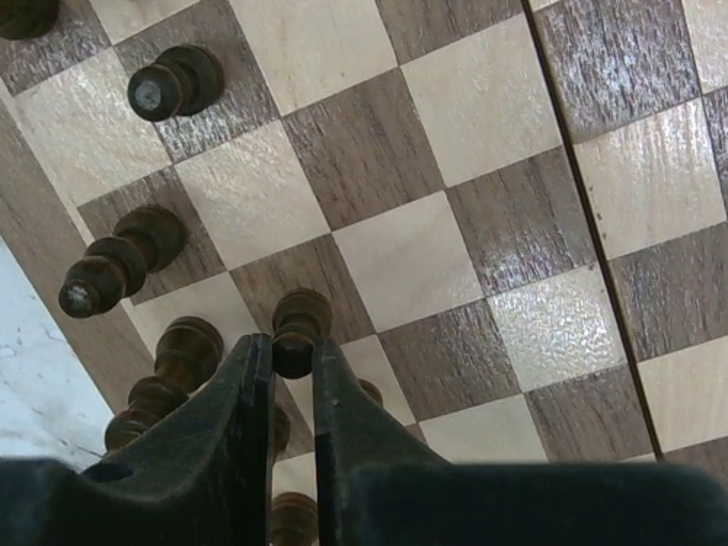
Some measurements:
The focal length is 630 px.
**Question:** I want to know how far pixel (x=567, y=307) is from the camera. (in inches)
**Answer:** Approximately 6.4 inches.

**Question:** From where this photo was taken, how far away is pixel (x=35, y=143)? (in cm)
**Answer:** It's 15.2 centimeters away.

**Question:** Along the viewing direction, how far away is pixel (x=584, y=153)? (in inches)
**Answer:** 5.8 inches or so.

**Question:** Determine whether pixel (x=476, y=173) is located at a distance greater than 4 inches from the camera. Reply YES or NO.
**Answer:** YES.

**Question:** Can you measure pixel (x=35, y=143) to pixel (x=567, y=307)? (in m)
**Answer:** Roughly 0.140 meters in a straight line.

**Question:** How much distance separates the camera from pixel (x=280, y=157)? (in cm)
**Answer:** Maybe 15.1 centimeters.

